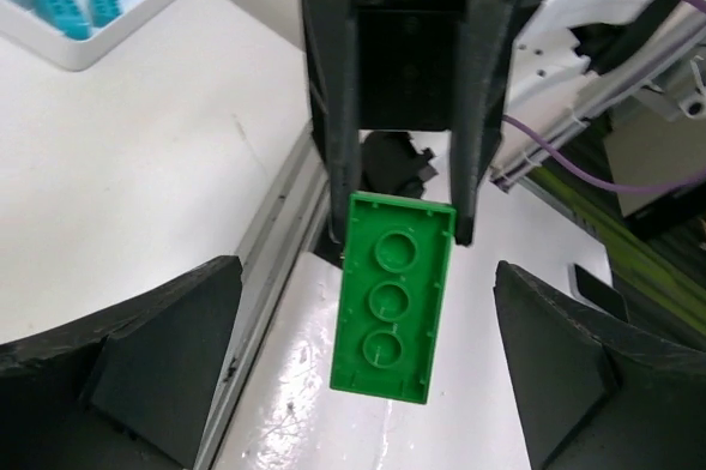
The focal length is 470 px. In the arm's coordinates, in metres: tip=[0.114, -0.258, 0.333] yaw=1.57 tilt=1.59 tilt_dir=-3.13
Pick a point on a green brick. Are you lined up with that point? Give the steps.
Green brick: at (400, 237)
Going straight down, the gripper lands at: (364, 270)
Error right in the image ≈ 0.002 m
Error up in the image ≈ 0.003 m
Image right, in the arm's axes = (cos(yaw), sin(yaw)) = (cos(1.57), sin(1.57)) = (0.001, 1.000)
Image up, in the arm's axes = (-sin(yaw), cos(yaw)) = (-1.000, 0.001)
Move = error right · image right + error up · image up = 0.002 · (0.001, 1.000) + 0.003 · (-1.000, 0.001) = (-0.003, 0.002) m
Target = tip + move = (0.114, -0.258) + (-0.003, 0.002) = (0.111, -0.256) m
Distance to move = √((-0.003)² + 0.002²) = 0.004 m
Lined up (within 0.02 m)? 0.004 < 0.02, so yes
